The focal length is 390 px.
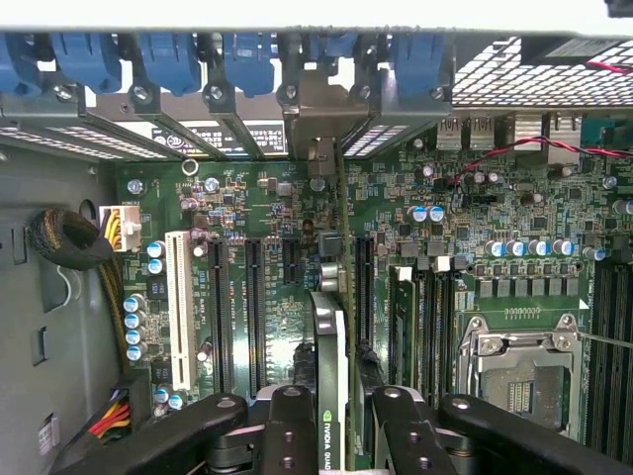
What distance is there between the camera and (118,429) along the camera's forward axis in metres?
0.20

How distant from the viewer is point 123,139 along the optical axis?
0.475 feet

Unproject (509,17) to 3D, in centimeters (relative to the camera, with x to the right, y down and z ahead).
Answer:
(3.4, -4.0, 6.8)

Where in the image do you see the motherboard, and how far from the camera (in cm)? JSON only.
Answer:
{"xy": [513, 213], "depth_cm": 22.4}

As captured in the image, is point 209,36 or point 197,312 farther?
point 197,312

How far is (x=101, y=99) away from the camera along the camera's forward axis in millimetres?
110

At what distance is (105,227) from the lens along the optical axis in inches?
7.32

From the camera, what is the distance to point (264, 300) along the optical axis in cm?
22.2

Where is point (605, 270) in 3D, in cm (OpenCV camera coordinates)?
(17.0, 1.7, 22.6)

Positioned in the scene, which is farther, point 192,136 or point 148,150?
point 148,150

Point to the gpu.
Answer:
(334, 336)

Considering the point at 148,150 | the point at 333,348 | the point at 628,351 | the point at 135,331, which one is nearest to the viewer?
the point at 333,348

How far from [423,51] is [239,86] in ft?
0.15

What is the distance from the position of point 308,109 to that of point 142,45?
0.141 ft

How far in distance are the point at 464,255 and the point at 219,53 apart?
6.85 inches

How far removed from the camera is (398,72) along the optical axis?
99mm

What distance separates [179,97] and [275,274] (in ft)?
0.43

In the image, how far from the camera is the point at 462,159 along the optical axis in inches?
8.59

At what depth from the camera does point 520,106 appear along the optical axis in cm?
18.3
